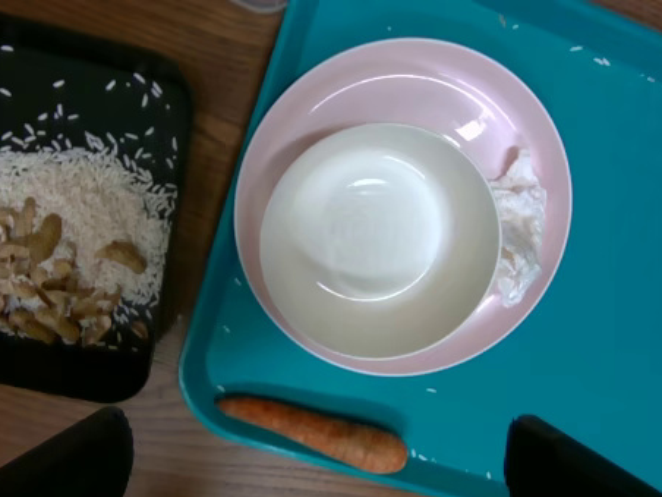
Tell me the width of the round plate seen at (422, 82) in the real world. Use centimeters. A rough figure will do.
19 centimeters
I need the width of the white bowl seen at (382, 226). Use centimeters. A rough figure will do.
roughly 12 centimeters
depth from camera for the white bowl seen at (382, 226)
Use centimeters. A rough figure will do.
The depth is 28 centimeters.
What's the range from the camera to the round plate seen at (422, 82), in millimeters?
It's roughly 256 millimeters from the lens.
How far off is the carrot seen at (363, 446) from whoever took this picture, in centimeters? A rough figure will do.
29 centimeters from the camera.
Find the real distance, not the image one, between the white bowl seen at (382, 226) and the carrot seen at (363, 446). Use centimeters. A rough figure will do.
About 14 centimeters apart.
